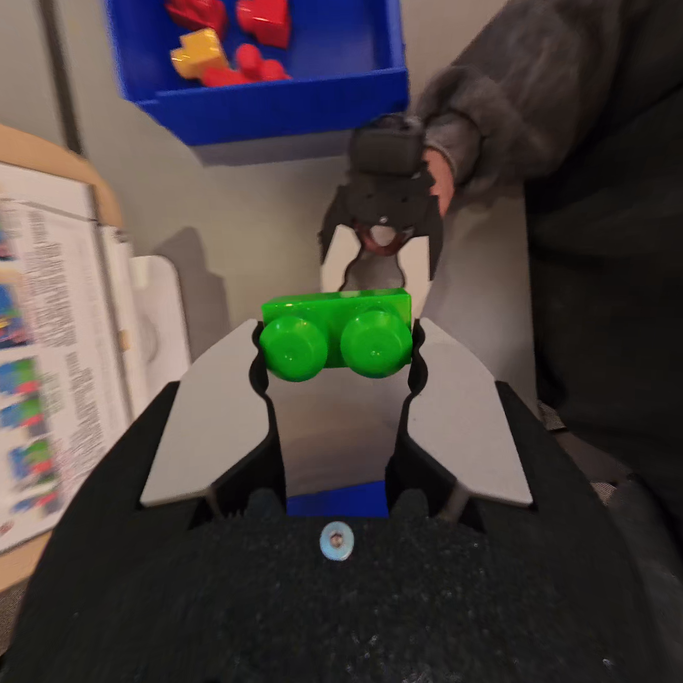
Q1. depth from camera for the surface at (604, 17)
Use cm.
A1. 25.8 centimetres.

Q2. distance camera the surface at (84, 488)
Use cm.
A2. Roughly 6.1 centimetres from the viewpoint.

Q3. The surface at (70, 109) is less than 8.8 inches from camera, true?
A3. no

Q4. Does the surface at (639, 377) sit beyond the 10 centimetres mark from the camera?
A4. yes

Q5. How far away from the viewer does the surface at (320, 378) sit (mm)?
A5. 408 millimetres, roughly.

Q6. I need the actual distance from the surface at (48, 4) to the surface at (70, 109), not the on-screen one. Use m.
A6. Around 0.126 metres, point to point.

